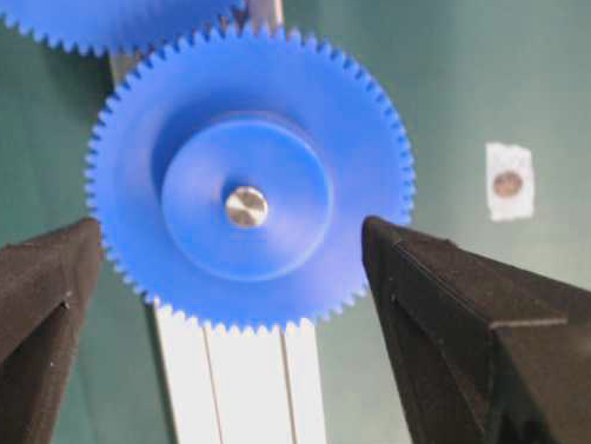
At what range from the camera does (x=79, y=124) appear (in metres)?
0.297

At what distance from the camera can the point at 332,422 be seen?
351 mm

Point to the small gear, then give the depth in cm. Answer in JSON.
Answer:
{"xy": [250, 174], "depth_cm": 16.8}

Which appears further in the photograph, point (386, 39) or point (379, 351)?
point (379, 351)

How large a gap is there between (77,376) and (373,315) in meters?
0.138

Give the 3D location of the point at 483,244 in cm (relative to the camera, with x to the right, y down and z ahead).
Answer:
(7.8, 0.9, 31.9)

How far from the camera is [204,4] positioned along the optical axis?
9.07 inches

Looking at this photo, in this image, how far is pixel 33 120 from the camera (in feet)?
0.972

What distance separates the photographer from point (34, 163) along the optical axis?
303mm

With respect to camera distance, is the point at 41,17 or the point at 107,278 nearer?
the point at 41,17

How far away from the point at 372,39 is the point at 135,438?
0.701ft

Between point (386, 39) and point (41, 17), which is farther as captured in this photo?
point (386, 39)

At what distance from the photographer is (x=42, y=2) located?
0.233 m

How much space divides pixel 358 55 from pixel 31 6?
0.122 m

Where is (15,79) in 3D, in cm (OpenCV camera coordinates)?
(-11.1, -5.6, 29.0)

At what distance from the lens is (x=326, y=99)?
173 mm

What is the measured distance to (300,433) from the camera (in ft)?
1.138

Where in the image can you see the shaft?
(246, 207)

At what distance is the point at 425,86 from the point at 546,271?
0.319 ft
